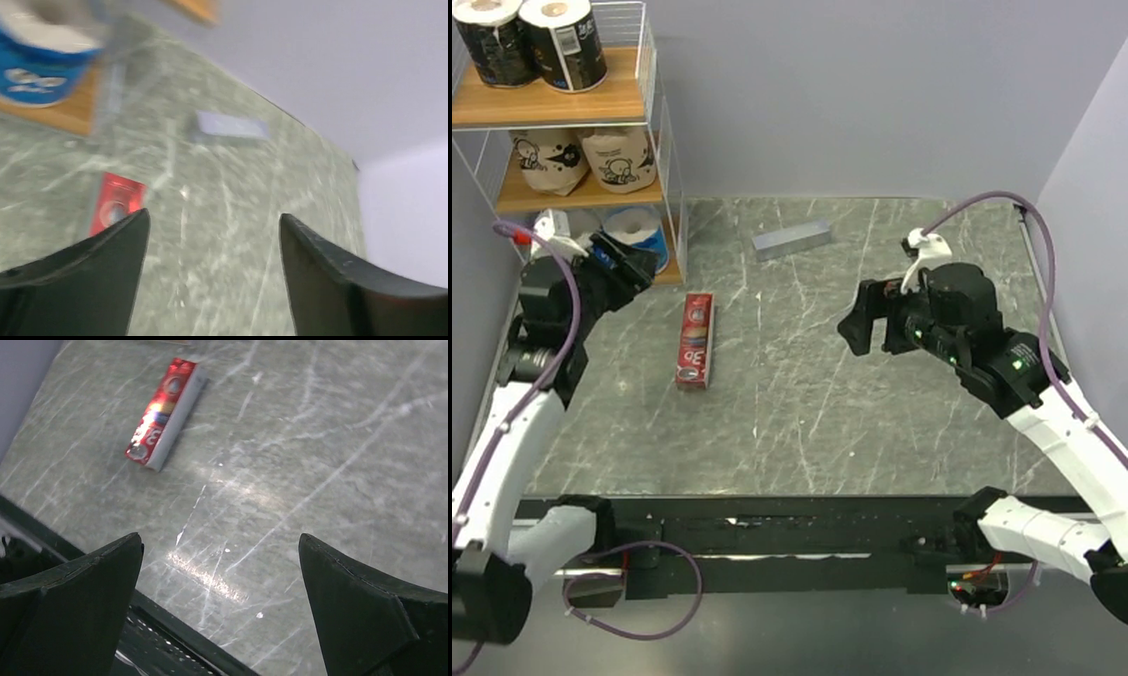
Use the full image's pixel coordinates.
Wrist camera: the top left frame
Input: How far should I advance the hand so its fingertips are level with the grey bar at 228,126, in mm? Leave out the unit.
Output: 335
Input: State the distance between the gripper fingertips and the blue-and-white roll at 29,46. (in mm) Leave out the unit.
Output: 250
Input: I need to line up with the flat red box at 118,205. How far sideways, in mm?
Output: left: 122
